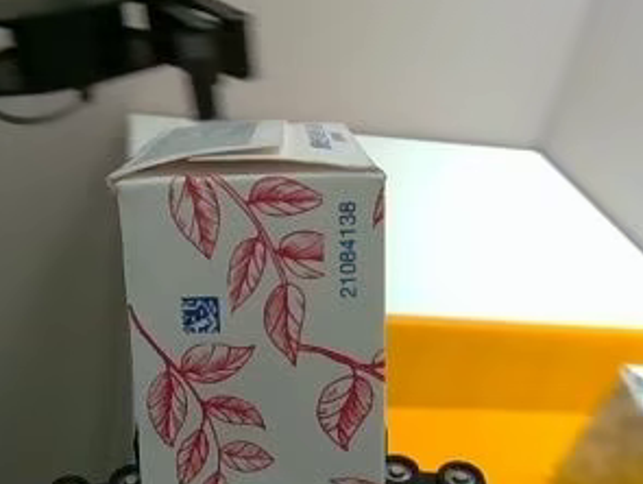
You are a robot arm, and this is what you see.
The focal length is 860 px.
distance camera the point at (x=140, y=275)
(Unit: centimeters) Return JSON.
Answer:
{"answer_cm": 12.0}
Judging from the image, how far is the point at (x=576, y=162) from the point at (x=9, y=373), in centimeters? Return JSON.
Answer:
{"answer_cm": 72.0}
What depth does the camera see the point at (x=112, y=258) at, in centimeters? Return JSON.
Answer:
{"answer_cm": 99.0}
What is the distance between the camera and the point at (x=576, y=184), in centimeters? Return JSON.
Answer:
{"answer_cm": 96.5}
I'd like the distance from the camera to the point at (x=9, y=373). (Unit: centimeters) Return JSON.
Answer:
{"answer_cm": 104.9}
